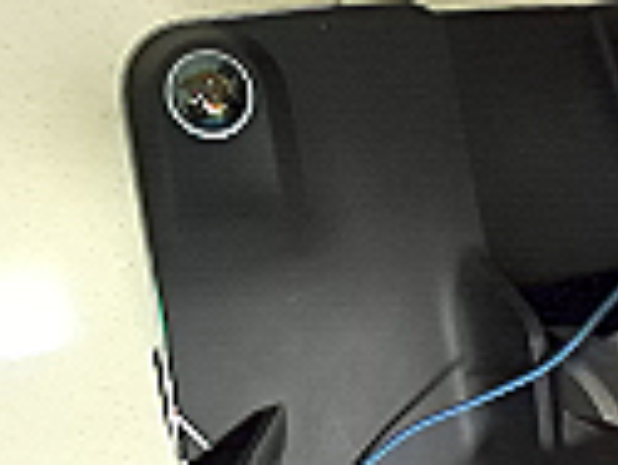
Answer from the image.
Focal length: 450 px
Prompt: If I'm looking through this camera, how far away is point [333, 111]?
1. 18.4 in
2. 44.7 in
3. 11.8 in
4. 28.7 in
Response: 3

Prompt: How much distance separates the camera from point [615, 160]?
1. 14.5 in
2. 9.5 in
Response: 1

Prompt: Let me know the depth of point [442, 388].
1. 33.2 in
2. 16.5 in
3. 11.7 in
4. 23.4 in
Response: 3

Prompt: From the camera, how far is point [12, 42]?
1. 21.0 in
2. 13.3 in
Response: 1

